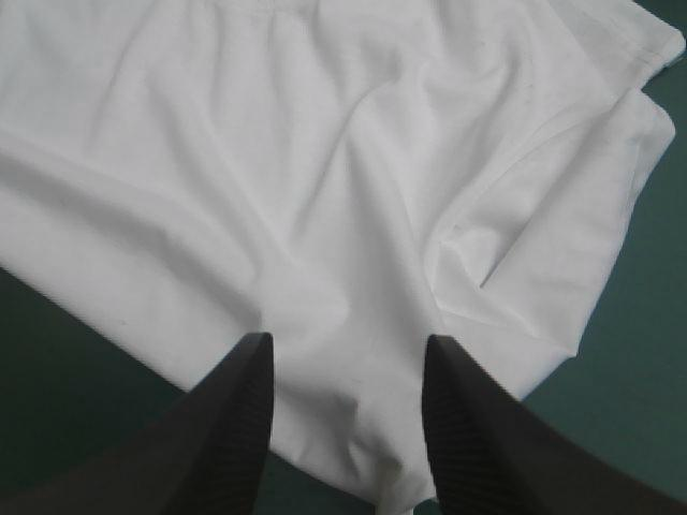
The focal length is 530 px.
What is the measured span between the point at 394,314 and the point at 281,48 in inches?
6.64

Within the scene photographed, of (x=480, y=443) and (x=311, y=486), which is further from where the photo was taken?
(x=311, y=486)

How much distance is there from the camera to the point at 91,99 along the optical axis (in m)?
0.31

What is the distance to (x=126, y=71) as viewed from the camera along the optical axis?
31.8 cm

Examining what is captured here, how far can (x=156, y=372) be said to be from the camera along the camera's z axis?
0.27 meters

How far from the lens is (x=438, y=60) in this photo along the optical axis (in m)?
0.30

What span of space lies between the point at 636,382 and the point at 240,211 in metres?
0.21

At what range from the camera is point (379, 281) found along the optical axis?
270 millimetres

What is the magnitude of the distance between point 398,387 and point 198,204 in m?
0.14

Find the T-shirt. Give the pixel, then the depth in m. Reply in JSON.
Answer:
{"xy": [355, 161], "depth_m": 0.289}

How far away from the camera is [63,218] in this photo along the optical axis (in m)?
0.29

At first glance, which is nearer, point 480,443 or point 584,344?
point 480,443

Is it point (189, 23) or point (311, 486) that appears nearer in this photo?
point (311, 486)

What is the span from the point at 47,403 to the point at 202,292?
94 millimetres

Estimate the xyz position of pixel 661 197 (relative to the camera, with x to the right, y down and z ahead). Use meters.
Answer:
(0.161, -0.018, 0.269)

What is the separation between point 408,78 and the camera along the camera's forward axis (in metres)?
0.30

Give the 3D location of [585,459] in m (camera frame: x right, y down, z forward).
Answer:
(0.033, 0.031, 0.074)

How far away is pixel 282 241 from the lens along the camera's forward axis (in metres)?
0.28
